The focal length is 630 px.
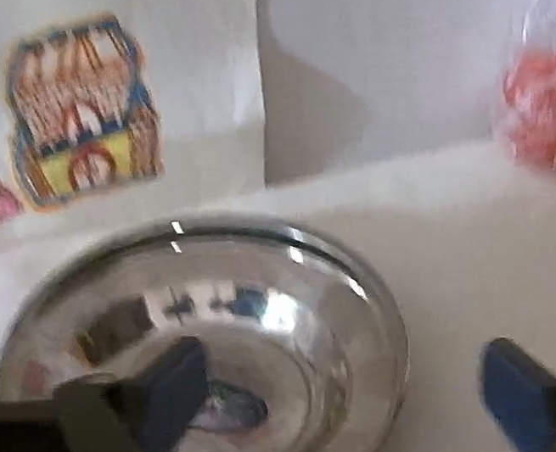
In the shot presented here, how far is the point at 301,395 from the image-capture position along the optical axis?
0.232 m

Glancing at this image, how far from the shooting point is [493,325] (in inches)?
10.61

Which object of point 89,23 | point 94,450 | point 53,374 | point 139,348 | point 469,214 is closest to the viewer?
point 94,450

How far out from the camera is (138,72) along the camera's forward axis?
311 millimetres

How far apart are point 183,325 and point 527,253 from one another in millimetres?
174

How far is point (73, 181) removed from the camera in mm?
330

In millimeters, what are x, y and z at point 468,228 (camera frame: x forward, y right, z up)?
(324, 101, -2)

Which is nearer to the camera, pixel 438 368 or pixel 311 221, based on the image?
pixel 438 368

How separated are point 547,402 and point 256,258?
19.7 cm

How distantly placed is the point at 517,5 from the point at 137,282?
274 mm

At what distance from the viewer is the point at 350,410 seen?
0.688 ft

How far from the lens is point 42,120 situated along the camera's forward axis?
308 millimetres

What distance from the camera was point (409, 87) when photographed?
0.365 metres

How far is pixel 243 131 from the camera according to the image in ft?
1.115

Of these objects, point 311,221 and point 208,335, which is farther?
point 311,221

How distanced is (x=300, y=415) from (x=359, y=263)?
7.3cm

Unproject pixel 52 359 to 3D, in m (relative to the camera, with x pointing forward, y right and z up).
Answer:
(0.244, -0.094, -0.055)

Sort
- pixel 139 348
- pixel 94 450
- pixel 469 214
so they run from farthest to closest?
pixel 469 214 → pixel 139 348 → pixel 94 450

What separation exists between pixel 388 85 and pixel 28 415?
0.314m

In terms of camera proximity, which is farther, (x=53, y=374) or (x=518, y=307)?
(x=518, y=307)

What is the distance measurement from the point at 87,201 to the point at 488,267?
216mm

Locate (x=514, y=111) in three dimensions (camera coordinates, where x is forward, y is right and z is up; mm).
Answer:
(337, 135, 65)

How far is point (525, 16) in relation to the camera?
1.083ft
